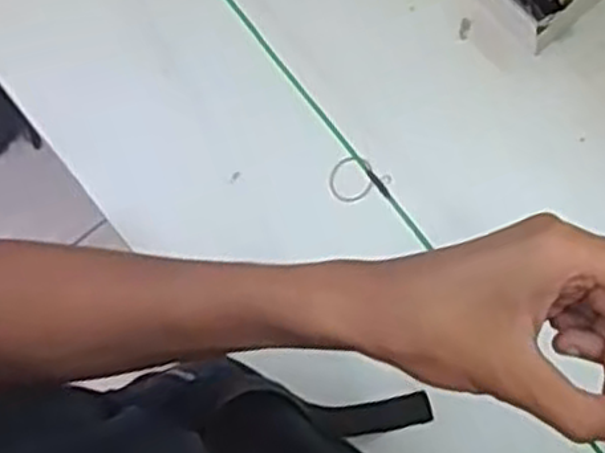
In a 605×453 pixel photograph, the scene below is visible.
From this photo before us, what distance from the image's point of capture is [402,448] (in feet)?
2.25

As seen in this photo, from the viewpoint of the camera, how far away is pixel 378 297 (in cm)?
35.2

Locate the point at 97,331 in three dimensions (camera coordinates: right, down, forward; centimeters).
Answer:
(-8.2, 4.3, 40.5)

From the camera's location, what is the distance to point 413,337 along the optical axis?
34.2 centimetres

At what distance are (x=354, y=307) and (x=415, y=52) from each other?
451mm

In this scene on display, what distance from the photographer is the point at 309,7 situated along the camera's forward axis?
804 mm

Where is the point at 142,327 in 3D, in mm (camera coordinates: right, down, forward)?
(-63, 41, 399)

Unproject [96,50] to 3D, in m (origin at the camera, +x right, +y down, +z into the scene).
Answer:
(-0.175, -0.157, 0.817)

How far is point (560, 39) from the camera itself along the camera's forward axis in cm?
72.3

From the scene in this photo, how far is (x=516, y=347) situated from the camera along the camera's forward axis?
0.33m

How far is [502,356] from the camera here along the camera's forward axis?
1.088 ft

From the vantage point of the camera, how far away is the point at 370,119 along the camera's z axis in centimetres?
77.3

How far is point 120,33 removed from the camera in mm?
813
